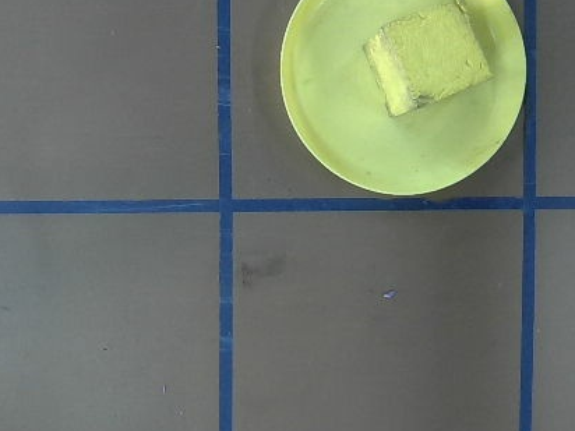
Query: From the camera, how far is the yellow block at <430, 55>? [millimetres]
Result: 437 mm
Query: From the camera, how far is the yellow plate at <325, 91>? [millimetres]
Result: 491 mm
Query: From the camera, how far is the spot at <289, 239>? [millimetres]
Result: 496 mm
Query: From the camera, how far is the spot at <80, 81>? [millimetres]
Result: 473 mm
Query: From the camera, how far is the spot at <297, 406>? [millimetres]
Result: 504 mm
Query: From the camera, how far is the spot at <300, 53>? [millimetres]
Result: 486 mm
